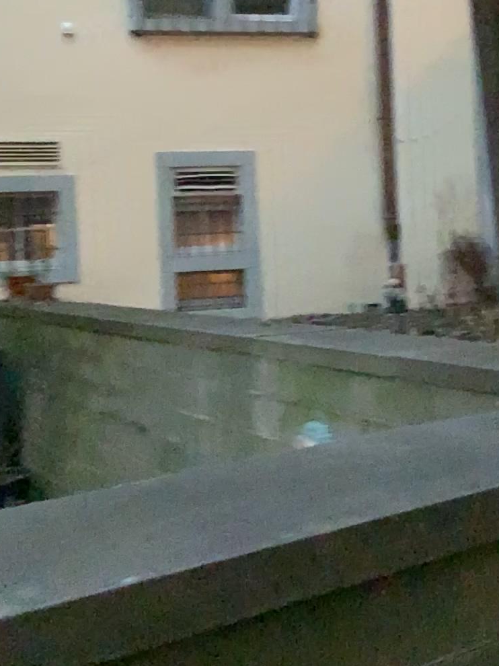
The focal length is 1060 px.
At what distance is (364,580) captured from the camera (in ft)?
4.88

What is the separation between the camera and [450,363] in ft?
10.5

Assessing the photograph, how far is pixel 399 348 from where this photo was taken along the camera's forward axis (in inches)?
138

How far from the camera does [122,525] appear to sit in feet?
4.82

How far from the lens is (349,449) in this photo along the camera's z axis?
188cm

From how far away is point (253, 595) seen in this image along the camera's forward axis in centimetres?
137

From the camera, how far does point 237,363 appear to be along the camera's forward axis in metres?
4.36

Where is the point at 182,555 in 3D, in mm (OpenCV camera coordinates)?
(-79, 263, 1308)

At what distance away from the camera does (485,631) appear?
5.33 ft

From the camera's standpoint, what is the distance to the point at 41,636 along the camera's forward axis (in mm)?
1207
